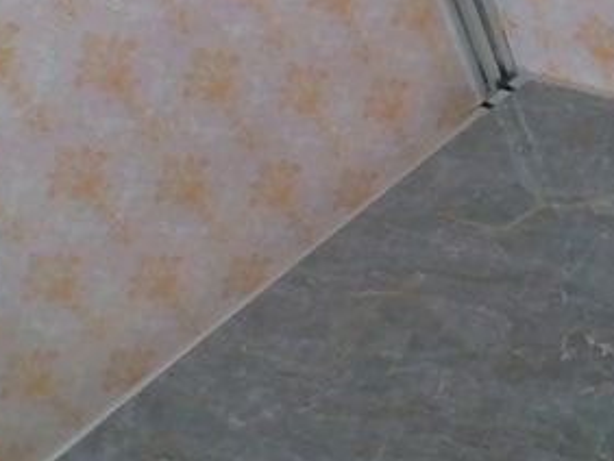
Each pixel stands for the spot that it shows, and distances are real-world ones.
distance between the spot at pixel (403, 440) and the spot at pixel (493, 392):
66 mm
the spot at pixel (183, 9) distance from the spot at pixel (303, 351):
304 mm
measured depth of the spot at pixel (403, 440):
547 mm
